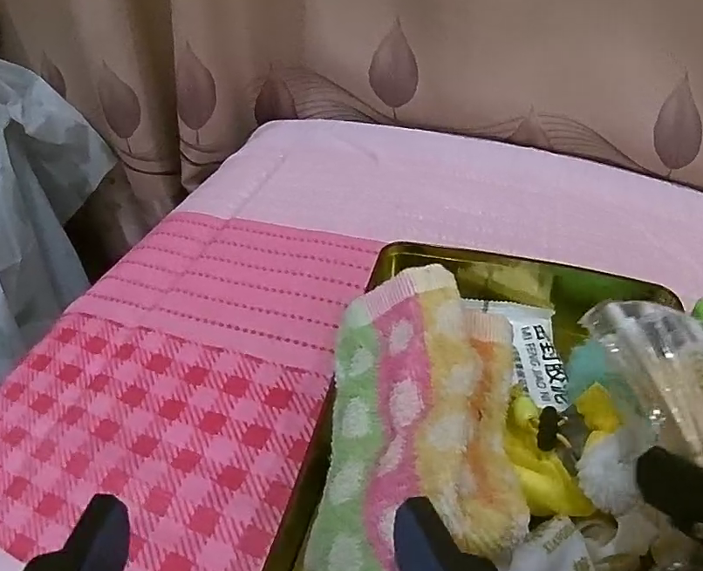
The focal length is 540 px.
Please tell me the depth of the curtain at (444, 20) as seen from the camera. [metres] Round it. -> Maybe 0.47 metres.
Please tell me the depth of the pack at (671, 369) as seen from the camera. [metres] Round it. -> Maybe 0.15 metres.
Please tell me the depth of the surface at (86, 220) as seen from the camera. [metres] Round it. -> Maybe 0.84 metres.
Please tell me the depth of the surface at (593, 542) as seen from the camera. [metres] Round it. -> Maybe 0.17 metres.
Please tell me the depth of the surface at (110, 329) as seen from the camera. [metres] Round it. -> Maybe 0.32 metres.
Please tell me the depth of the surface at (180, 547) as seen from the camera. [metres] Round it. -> Maybe 0.21 metres.
